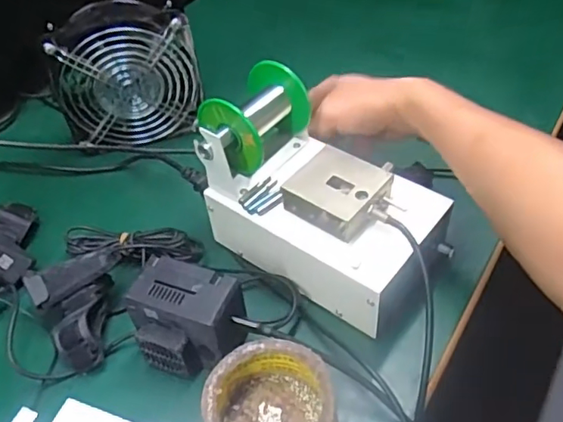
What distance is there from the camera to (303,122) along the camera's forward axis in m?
0.492

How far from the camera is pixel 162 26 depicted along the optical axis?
1.793 feet

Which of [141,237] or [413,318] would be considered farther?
[141,237]

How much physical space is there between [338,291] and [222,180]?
0.437ft

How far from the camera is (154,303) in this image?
0.395 m

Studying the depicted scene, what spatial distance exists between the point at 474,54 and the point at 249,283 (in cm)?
46.9

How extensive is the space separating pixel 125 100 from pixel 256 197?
0.218 m

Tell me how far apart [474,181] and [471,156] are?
0.058 ft

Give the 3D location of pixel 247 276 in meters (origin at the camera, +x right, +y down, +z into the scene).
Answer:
(-0.031, 0.058, 0.485)

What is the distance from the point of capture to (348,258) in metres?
0.412

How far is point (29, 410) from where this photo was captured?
41.5 centimetres

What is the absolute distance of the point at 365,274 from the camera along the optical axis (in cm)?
40.2

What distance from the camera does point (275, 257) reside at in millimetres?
467

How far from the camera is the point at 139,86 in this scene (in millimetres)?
577

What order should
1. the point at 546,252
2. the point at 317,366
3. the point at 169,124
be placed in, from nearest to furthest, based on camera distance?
1. the point at 546,252
2. the point at 317,366
3. the point at 169,124

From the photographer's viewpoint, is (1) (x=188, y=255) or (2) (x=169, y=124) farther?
(2) (x=169, y=124)

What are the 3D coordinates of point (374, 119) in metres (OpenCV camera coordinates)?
(0.082, -0.081, 0.481)

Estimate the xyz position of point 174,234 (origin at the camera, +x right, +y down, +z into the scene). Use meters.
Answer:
(-0.097, 0.022, 0.495)

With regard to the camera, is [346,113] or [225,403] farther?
[346,113]

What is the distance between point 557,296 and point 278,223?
20.8 centimetres

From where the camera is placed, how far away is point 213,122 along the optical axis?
45.6cm

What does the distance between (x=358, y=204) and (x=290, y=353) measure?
0.122m

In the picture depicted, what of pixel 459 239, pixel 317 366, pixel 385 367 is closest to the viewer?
pixel 317 366
